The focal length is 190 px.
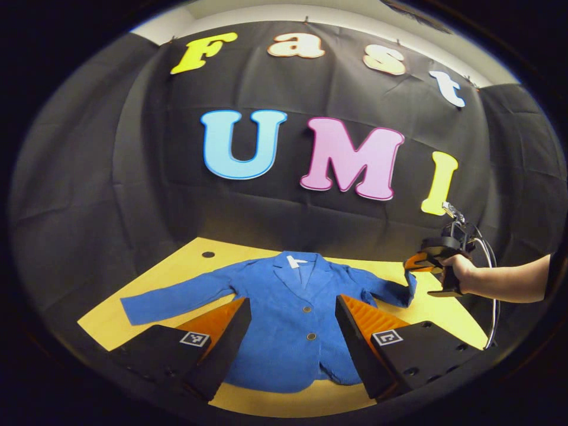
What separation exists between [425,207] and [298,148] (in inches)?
21.56

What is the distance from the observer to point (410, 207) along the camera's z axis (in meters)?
0.594

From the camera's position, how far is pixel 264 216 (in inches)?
28.40

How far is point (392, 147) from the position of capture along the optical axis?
0.546 meters

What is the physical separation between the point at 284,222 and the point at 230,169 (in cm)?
30.7

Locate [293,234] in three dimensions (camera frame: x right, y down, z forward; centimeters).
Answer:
(3.5, 9.2, 72.5)

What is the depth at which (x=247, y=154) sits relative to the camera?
0.637 metres

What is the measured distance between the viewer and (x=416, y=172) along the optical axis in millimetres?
551

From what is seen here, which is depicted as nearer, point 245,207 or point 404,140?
point 404,140

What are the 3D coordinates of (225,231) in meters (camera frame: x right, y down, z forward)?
(-0.249, 0.089, 0.775)

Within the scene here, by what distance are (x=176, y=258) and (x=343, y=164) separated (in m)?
0.690

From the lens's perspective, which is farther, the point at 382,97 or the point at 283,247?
the point at 283,247

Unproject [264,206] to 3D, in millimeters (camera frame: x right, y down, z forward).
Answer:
(-73, -27, 708)

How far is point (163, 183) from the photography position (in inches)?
29.33

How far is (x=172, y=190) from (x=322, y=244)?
71.2 cm

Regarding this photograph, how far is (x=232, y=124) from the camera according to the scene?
1.970 ft

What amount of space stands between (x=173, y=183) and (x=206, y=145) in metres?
0.263

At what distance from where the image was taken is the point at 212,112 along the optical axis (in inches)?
23.38

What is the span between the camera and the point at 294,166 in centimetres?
63.8

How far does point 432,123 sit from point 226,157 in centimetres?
79.5

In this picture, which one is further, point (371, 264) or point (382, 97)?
point (371, 264)
